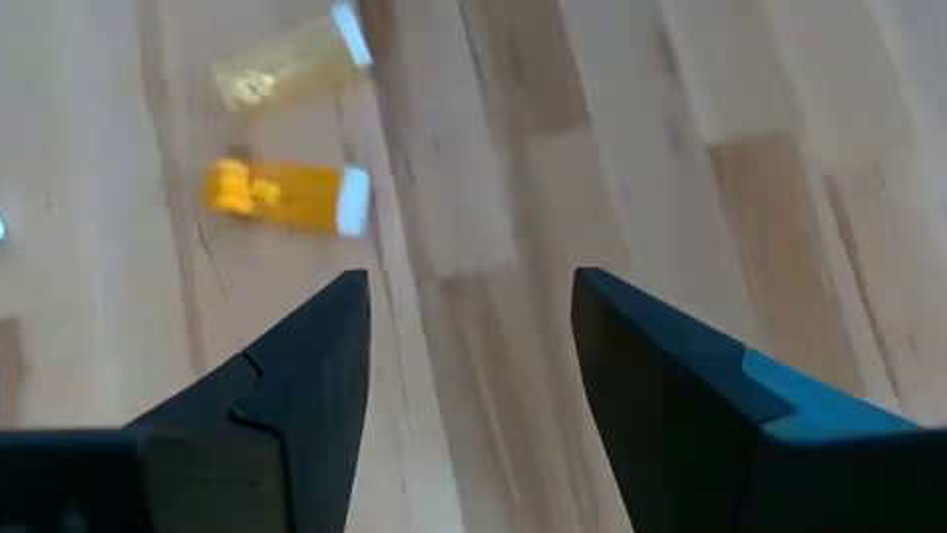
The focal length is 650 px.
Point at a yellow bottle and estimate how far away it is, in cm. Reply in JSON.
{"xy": [317, 54], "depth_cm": 28.5}
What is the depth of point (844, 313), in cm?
26.0
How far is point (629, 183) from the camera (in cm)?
27.1
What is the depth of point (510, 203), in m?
0.271
